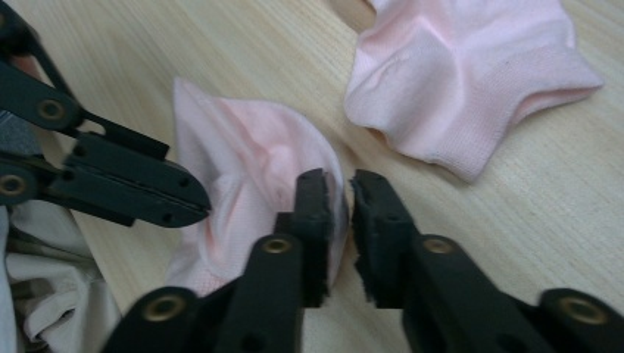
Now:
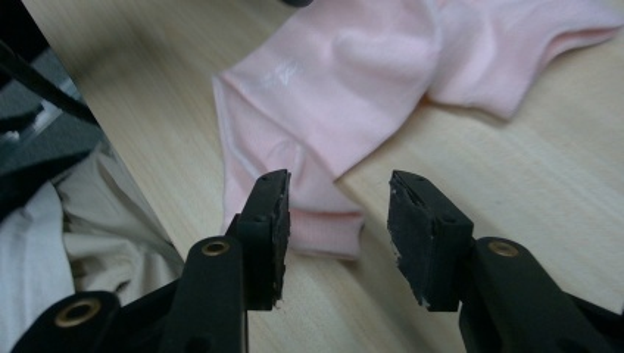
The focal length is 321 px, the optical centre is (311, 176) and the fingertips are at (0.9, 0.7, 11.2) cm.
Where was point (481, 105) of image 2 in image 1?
[444, 163]
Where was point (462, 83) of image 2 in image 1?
[426, 136]
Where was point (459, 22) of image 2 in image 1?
[429, 66]
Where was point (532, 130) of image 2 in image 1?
[496, 193]
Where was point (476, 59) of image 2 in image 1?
[442, 110]
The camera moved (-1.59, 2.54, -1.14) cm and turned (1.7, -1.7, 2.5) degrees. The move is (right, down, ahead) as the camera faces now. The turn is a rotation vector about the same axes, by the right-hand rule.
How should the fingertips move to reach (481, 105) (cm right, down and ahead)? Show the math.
Match in image 1: (444, 163)
Lens distortion: small
Without the rotation = (444, 163) rotated by (-1.7, 1.7, -2.5) degrees = (455, 166)
Disparity in y = 166 - 105 = 61 px
Pixels from centre = 166 - 176 = -10 px
Depth = (focal length × move down - pixels from centre × move ahead) / disparity = (321 × 2.54 - (-10) × (-1.14)) / 61 = (815.34 - 11.4) / 61 = 803.94 / 61 = 13.2 cm
Right of the camera = (x - centre x) × depth / focal length = (481 - 311) × 13.2 / 321 = 7.0 cm
Down from the camera = (y - centre y) × depth / focal length = (105 - 176) × 13.2 / 321 = -2.9 cm
Offset = (right, down, depth) - fingertips = (7.0, -2.9, 13.2) - (0.9, 0.7, 11.2) = (6.1, -3.6, 2.0) cm
Is that point where the fingertips would close? no
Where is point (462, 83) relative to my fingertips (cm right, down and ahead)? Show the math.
Match in image 1: (426, 136)
Lens distortion: small
Without the rotation = (426, 136) rotated by (-1.7, 1.7, -2.5) degrees = (435, 140)
Disparity in y = 140 - 83 = 57 px
Pixels from centre = 140 - 176 = -36 px
Depth = (focal length × move down - pixels from centre × move ahead) / disparity = (321 × 2.54 - (-36) × (-1.14)) / 57 = (815.34 - 41.04) / 57 = 774.3 / 57 = 13.6 cm
Right of the camera = (x - centre x) × depth / focal length = (462 - 311) × 13.6 / 321 = 6.4 cm
Down from the camera = (y - centre y) × depth / focal length = (83 - 176) × 13.6 / 321 = -3.9 cm
Offset = (right, down, depth) - fingertips = (6.4, -3.9, 13.6) - (0.9, 0.7, 11.2) = (5.5, -4.6, 2.4) cm
Is that point where the fingertips would close? no
